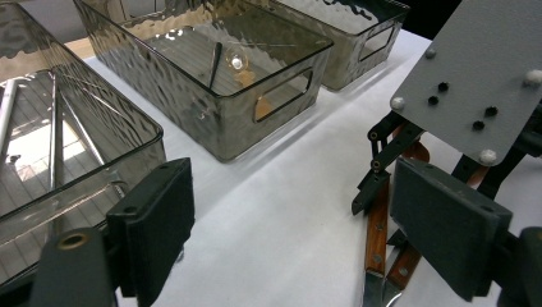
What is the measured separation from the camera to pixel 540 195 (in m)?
0.27

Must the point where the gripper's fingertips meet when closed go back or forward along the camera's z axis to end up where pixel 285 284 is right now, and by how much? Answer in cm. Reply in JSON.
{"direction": "forward", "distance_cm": 7.9}

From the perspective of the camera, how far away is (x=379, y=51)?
38.3 cm

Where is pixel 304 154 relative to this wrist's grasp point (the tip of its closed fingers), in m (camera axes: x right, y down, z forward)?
(0.024, -0.007, 0.165)

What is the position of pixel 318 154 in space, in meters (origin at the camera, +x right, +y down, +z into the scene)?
(0.048, 0.000, 0.281)

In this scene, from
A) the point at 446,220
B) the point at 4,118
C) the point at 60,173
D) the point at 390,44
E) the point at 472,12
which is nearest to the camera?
the point at 446,220

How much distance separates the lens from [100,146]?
256 mm

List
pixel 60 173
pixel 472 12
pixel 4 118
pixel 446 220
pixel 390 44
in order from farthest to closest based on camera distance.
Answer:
pixel 390 44
pixel 4 118
pixel 60 173
pixel 472 12
pixel 446 220

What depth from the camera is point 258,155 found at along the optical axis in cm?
27.2

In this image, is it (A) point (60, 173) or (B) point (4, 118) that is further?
(B) point (4, 118)

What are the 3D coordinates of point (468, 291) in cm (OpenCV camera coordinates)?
(5.0, 3.4, 6.9)

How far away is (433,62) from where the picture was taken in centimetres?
12.6

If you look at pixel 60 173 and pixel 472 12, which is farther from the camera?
pixel 60 173

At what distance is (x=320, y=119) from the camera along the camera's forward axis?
0.32 metres

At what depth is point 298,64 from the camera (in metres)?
0.25

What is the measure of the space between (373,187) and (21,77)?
390 mm

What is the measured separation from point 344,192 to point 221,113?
12.9cm

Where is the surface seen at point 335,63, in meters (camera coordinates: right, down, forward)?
(0.077, -0.108, 0.332)

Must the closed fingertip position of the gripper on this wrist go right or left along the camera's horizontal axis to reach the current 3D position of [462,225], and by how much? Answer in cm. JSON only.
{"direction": "right", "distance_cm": 3.8}

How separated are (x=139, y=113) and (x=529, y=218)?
343mm

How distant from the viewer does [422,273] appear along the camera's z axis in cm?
20.7

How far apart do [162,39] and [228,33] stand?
9.9 centimetres

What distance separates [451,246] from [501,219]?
0.01m

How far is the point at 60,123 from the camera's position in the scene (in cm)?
27.0

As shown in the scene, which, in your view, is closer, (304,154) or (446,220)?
(446,220)

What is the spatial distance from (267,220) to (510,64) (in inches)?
6.92

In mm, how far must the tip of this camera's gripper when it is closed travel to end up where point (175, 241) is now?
53
